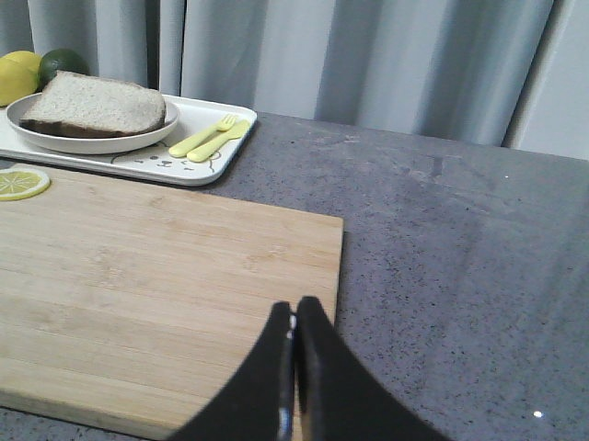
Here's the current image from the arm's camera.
| the spot at pixel column 108, row 416 distance to camera (m) | 0.234 |
| the spot at pixel column 191, row 270 distance to camera (m) | 0.338 |
| the spot at pixel column 175, row 403 distance to camera (m) | 0.241 |
| the spot at pixel column 561, row 28 distance to camera (m) | 0.633 |
| the spot at pixel column 512, row 389 distance to camera (m) | 0.295 |
